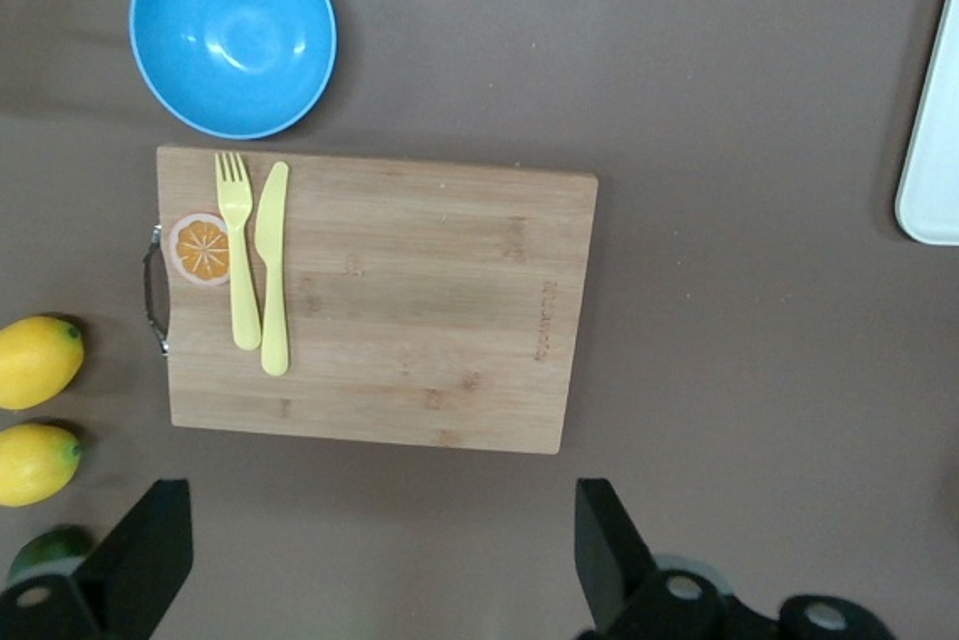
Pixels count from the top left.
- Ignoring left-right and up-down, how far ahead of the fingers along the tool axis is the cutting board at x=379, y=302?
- 13.8 inches
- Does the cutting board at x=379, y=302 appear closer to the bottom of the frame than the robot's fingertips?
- no
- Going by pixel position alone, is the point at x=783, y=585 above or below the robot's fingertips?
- below
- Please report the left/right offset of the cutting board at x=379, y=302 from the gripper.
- 1.1 inches to the left
